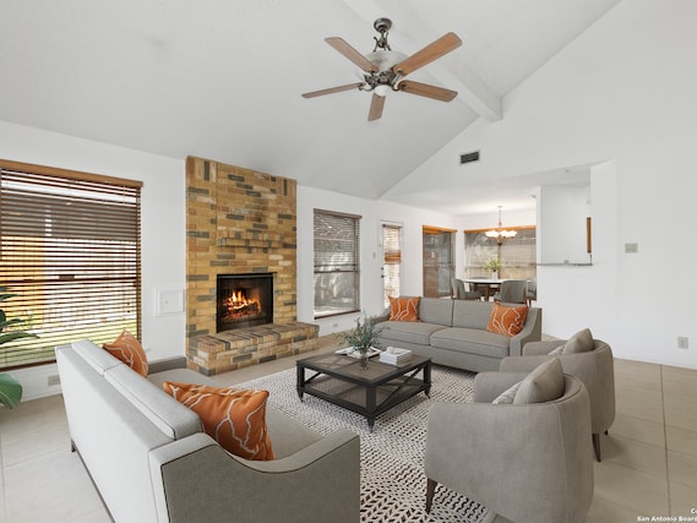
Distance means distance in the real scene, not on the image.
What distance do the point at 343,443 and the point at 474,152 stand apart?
5.58m

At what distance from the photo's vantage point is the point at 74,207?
3696 mm

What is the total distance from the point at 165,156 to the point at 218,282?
167 centimetres

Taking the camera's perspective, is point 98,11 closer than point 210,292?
Yes

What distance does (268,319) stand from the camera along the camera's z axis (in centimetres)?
532

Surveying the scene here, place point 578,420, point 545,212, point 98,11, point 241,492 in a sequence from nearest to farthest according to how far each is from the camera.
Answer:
point 241,492 < point 578,420 < point 98,11 < point 545,212

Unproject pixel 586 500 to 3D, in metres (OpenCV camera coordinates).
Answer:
(1.02, 1.03, 1.53)

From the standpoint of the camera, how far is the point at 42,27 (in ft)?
8.87

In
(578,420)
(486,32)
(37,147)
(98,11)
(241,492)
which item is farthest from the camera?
(486,32)

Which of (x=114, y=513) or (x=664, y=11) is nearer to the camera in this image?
(x=114, y=513)

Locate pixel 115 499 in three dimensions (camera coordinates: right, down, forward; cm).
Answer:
(-98, 100, 152)

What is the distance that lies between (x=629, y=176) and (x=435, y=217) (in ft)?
14.8

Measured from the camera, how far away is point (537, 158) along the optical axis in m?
5.25

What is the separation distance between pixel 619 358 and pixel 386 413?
11.8 ft

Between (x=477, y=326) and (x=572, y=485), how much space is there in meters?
3.02

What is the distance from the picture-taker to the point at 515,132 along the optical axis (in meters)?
5.48

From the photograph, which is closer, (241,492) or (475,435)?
(241,492)

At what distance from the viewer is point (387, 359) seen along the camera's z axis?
3.26 metres

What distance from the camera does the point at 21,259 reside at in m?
3.39

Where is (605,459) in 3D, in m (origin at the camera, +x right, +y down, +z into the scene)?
(1.68, 1.30, 2.33)

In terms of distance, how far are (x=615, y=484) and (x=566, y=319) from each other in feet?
12.3

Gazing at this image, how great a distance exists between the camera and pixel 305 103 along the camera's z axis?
4.29 meters

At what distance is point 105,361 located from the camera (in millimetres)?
1872
